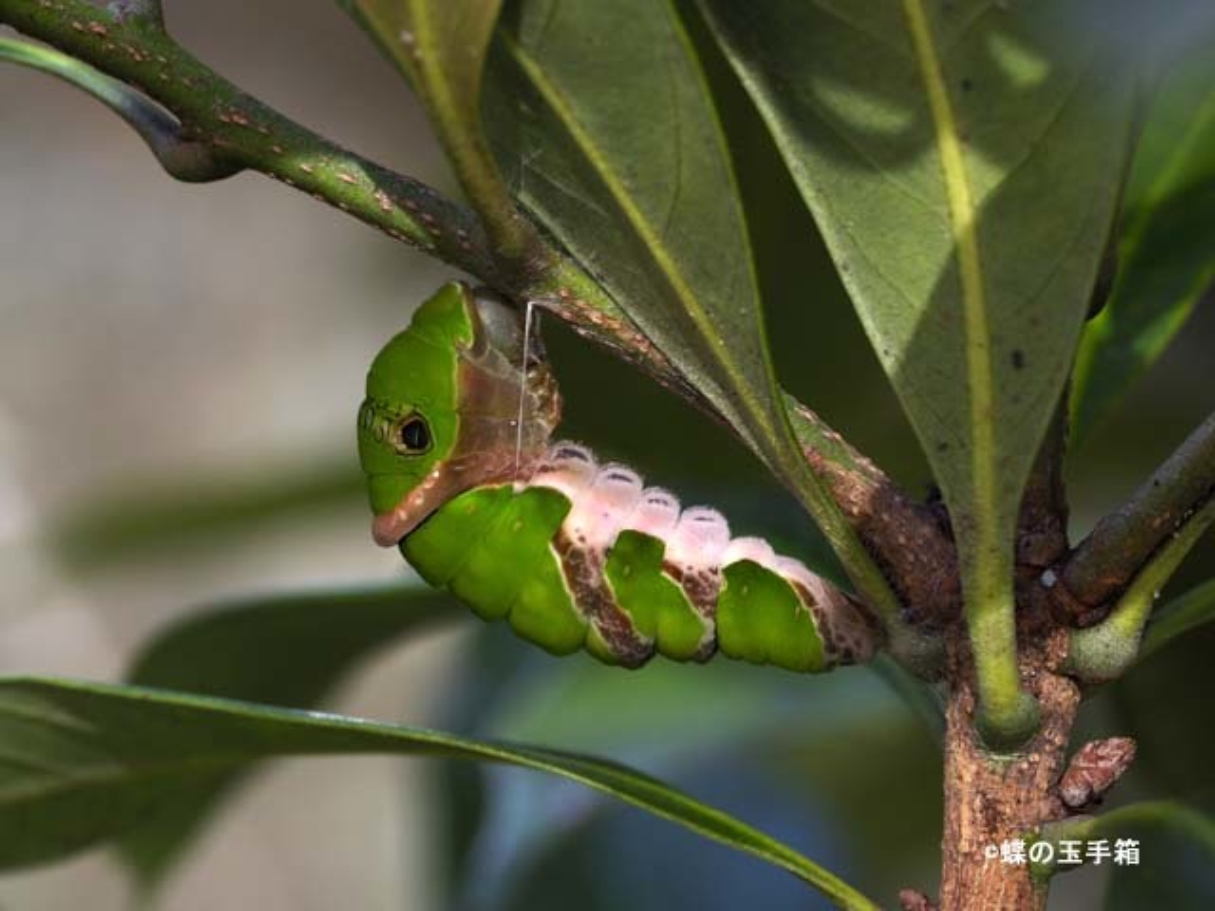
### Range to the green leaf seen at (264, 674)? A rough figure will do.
8 inches.

